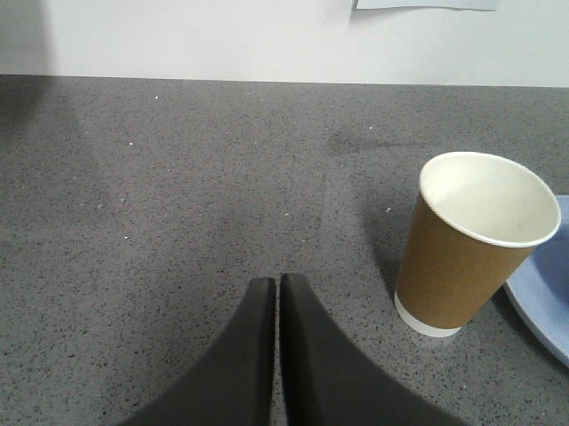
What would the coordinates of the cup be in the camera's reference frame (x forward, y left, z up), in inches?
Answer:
(13.0, -6.1, -0.5)
